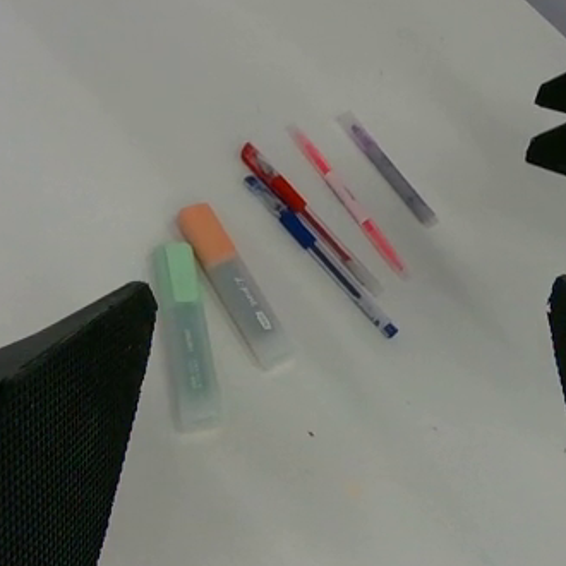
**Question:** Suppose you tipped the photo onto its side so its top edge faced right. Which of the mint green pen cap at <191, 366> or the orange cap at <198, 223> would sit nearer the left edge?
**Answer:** the mint green pen cap

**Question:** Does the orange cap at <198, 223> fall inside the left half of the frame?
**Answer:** yes

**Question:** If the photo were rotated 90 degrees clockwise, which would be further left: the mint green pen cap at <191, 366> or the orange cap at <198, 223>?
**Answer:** the mint green pen cap

